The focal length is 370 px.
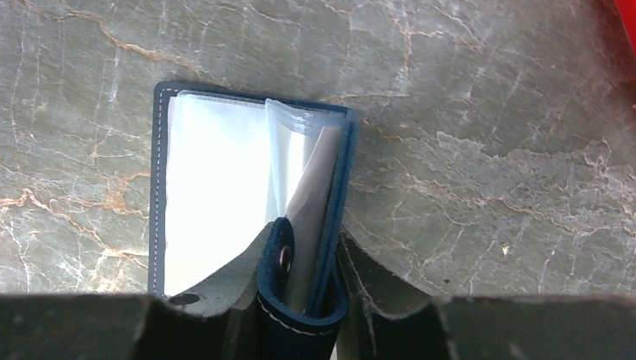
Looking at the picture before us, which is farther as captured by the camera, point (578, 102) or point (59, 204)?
point (59, 204)

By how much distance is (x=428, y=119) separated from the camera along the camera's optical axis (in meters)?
0.155

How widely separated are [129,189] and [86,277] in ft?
0.181

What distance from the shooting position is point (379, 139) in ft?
0.520

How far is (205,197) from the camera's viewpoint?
0.168m

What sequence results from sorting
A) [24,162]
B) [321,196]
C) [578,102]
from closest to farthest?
[321,196] < [578,102] < [24,162]

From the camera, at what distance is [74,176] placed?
172 mm

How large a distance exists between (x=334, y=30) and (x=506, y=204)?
0.104 m

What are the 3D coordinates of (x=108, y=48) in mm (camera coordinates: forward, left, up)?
(158, 91, 57)

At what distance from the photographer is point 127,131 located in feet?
0.543

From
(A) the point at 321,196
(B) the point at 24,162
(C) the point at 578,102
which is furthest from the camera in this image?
(B) the point at 24,162

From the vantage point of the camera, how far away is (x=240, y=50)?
6.09 inches

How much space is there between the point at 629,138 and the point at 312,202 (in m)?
0.136

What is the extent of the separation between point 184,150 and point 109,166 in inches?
1.51

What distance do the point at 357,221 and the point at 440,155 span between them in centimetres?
4.6

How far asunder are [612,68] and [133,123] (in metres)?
0.199

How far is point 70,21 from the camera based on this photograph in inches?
6.18

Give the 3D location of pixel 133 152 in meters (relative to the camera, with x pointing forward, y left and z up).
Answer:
(0.168, 0.085, 0.013)

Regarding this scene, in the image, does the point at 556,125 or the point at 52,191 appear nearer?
the point at 556,125

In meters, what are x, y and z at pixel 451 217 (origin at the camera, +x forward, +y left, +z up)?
(0.164, -0.059, -0.017)

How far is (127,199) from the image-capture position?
0.173 metres

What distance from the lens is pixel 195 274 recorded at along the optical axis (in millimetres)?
177
